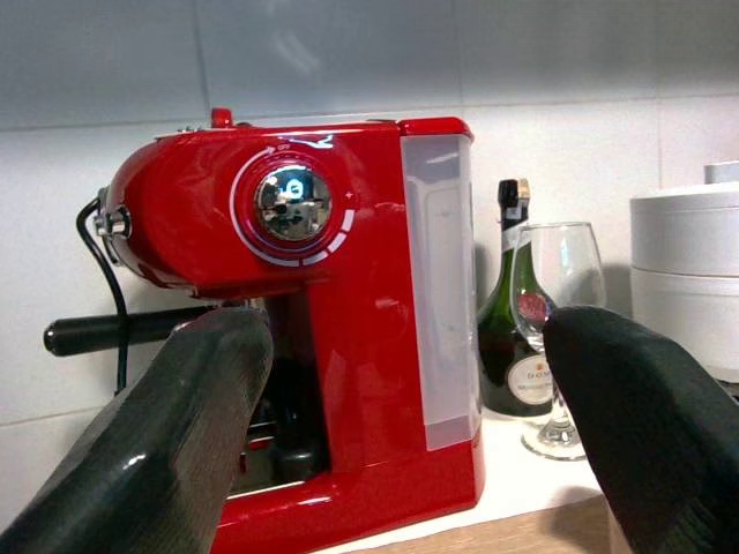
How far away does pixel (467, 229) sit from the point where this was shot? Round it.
About 32 centimetres.

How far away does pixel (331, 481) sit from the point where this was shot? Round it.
About 31 centimetres.

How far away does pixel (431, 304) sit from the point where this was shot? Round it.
About 31 centimetres.

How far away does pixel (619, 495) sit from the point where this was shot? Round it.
About 8 centimetres.

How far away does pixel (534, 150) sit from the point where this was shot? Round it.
About 56 centimetres.

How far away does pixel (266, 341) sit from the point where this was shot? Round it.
About 9 centimetres.

